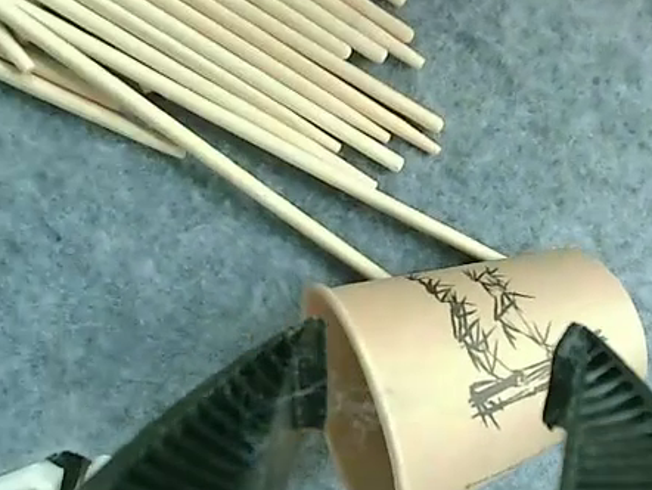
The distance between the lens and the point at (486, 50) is 23.4 cm.
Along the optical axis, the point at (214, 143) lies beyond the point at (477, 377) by 5.4 cm.
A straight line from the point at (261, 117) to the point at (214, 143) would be 1.7 cm long.
